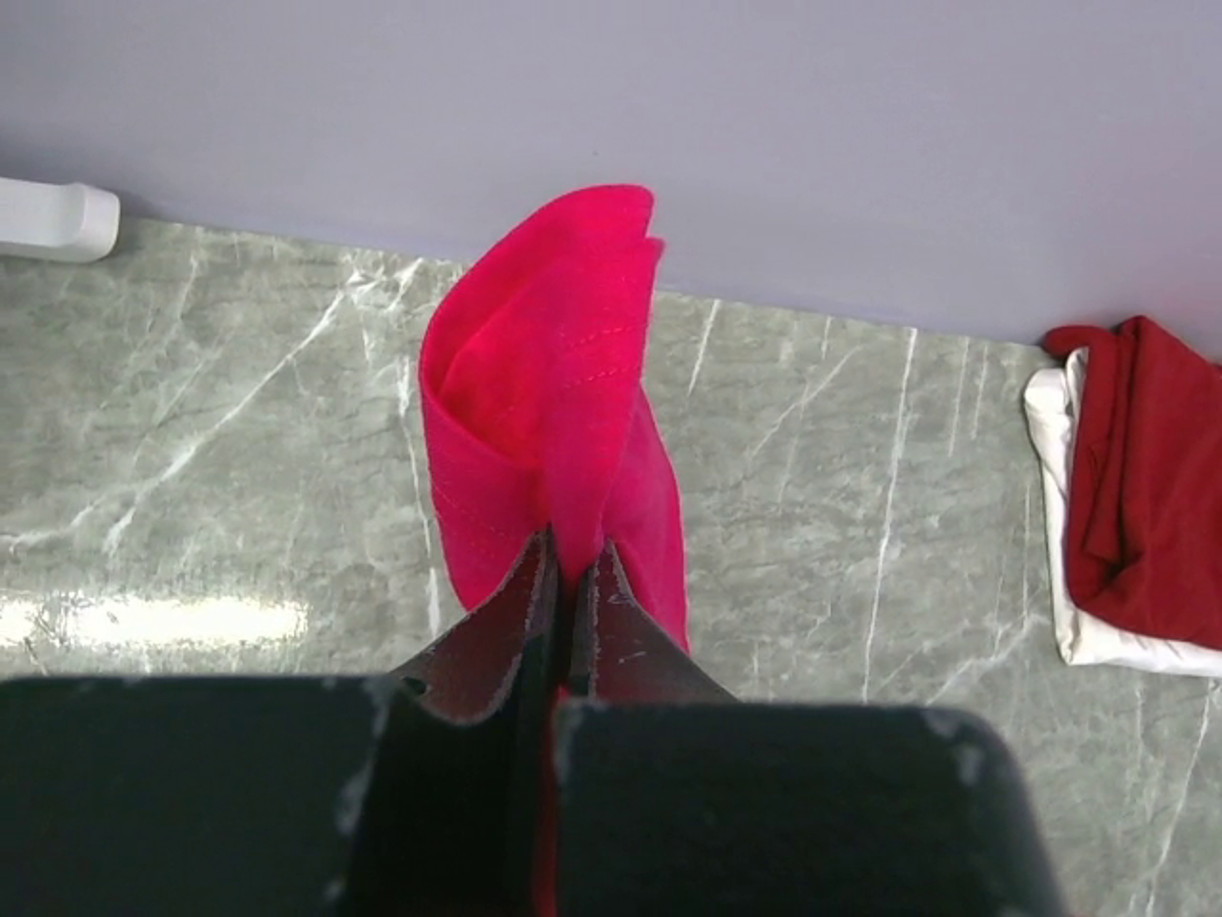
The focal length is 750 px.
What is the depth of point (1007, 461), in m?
0.51
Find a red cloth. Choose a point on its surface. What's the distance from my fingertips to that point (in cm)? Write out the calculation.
Where the fingertips would meet: at (578, 552), depth ~ 14.9 cm
Red cloth: at (1142, 533), depth ~ 46.5 cm
Forward = object depth - fingertip depth = 46.5 - 14.9 = 31.6 cm
Right of the fingertips ~ 34.2 cm
Down from the fingertips ~ 2.7 cm
Total distance = sqrt(forward**2 + right**2 + down**2) = sqrt(31.6**2 + 34.2**2 + 2.7**2) = 46.6 cm
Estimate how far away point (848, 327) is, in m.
0.49
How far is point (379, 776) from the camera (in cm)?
3.7
